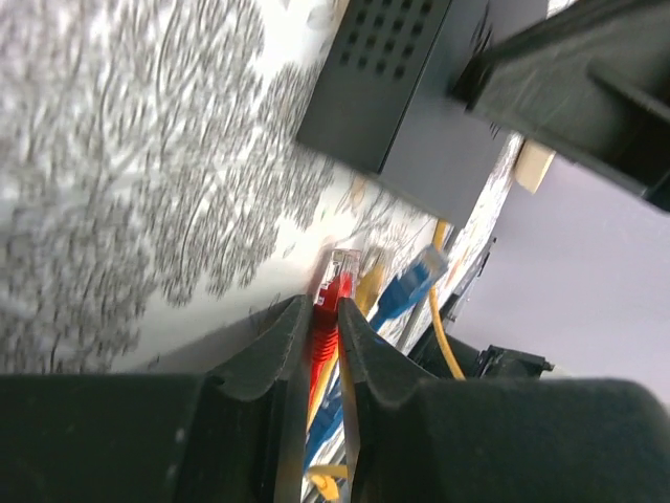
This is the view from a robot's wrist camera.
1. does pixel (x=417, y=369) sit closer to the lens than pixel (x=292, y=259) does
yep
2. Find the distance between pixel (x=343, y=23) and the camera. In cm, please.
approx. 10.0 centimetres
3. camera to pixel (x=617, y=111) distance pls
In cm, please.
approx. 12.6 centimetres
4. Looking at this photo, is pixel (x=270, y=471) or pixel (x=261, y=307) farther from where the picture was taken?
pixel (x=261, y=307)
